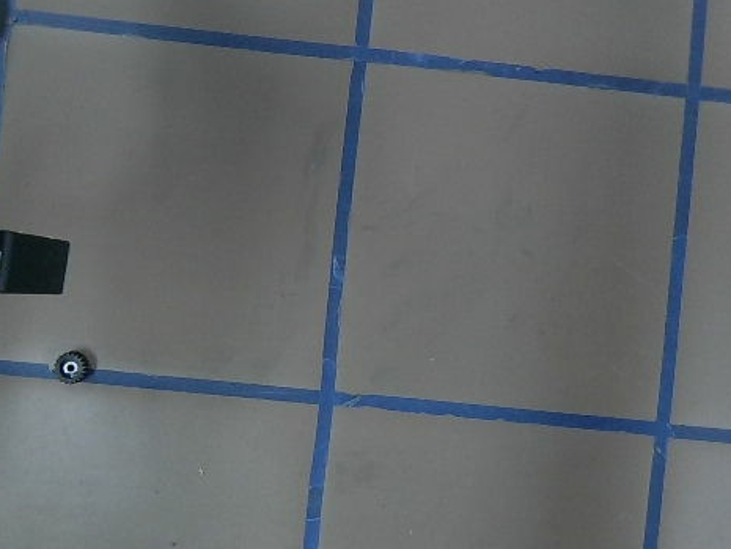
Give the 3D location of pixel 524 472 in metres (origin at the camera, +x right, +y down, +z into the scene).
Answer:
(0.111, 0.138, 0.508)

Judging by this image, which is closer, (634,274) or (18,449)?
(18,449)

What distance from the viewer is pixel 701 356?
1.710 feet

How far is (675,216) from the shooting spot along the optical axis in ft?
1.722

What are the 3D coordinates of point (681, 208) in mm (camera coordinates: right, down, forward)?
(222, -46, 525)

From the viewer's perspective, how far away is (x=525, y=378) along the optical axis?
20.14 inches

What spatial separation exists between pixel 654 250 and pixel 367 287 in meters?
0.204

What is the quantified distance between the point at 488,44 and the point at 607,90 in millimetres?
90

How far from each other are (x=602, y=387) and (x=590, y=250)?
0.096m

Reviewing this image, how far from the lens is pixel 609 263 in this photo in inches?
20.46

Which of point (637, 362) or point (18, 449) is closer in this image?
point (18, 449)

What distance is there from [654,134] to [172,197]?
0.340 meters

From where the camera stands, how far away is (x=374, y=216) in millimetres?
509

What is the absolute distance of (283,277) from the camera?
503 millimetres

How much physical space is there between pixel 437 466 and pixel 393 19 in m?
0.311

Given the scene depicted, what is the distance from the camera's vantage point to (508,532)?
1.657ft

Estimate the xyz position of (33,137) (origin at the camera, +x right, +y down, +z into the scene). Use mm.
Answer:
(-226, -93, 495)

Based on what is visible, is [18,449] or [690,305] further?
[690,305]

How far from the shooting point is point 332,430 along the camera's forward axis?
0.500 m

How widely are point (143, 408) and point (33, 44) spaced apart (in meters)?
0.259

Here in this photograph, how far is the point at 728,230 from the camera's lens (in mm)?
527
